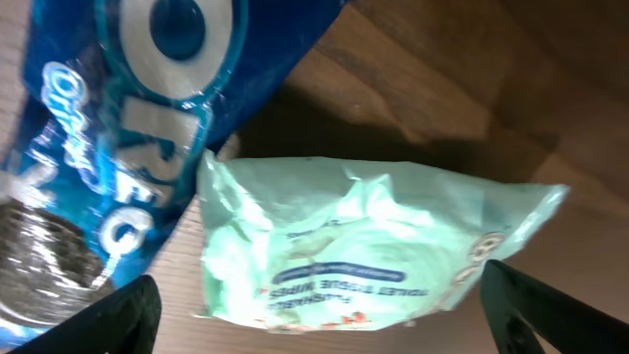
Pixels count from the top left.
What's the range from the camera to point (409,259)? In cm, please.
Approximately 11.6 cm.
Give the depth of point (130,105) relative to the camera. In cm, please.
Approximately 6.9 cm.
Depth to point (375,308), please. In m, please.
Approximately 0.122 m.
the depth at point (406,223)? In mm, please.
Approximately 110 mm.
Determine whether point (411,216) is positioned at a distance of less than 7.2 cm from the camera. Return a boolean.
False
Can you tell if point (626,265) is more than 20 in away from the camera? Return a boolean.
False
